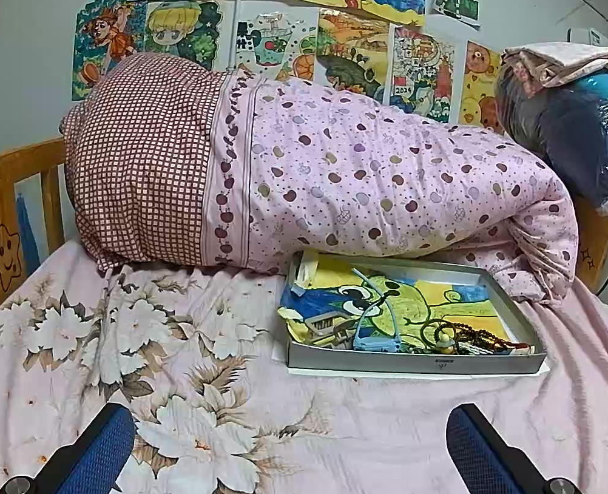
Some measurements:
(1) How far from the camera would you say point (x=84, y=352) is? No need to be exact.
Solution: Approx. 337 millimeters.
(2) How far from the camera would you say point (x=139, y=229) is? No need to be exact.
Solution: Approx. 548 millimeters.
(3) How far from the camera would you say point (x=473, y=52) is? No need to be exact.
Solution: Approx. 1233 millimeters.
(4) How far from the camera would you say point (x=97, y=212) is? No need to be exact.
Solution: Approx. 516 millimeters.
(5) How far from the camera would you say point (x=192, y=247) is? No need to be exact.
Solution: Approx. 555 millimeters.
